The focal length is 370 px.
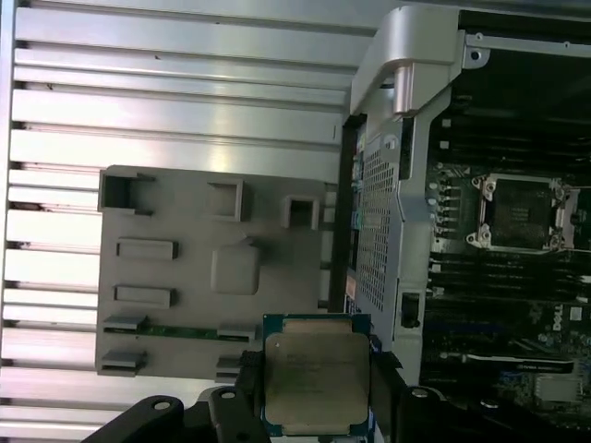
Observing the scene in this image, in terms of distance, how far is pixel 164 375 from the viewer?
365 mm

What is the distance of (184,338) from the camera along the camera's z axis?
13.50 inches

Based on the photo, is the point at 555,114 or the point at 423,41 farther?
the point at 555,114

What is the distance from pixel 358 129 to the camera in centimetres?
34.1

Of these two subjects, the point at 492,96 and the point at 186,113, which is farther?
the point at 186,113

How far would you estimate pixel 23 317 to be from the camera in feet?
1.194

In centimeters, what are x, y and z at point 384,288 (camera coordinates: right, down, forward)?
(5.6, 3.9, 22.9)

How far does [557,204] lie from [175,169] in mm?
378

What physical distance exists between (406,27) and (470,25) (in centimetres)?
3.5

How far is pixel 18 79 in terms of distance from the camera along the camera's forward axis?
1.167 feet

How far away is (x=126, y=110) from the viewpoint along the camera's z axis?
1.178ft

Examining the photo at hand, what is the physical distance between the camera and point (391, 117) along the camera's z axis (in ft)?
0.778

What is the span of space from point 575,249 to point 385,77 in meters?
0.287

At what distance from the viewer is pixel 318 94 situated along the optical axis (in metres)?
0.365

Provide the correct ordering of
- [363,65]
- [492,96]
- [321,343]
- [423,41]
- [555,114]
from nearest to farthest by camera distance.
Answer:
[321,343]
[423,41]
[363,65]
[492,96]
[555,114]

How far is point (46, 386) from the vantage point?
36.7 centimetres

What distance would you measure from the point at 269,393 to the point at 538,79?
0.884 ft

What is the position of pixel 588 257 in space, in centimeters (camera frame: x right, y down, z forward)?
(29.4, 3.2, 36.2)

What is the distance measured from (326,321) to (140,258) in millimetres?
261

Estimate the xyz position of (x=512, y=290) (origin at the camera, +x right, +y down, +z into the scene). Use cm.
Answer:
(21.6, 6.4, 35.9)

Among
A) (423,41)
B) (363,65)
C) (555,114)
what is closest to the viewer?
(423,41)

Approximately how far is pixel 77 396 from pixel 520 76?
18.98 inches

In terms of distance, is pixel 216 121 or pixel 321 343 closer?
pixel 321 343
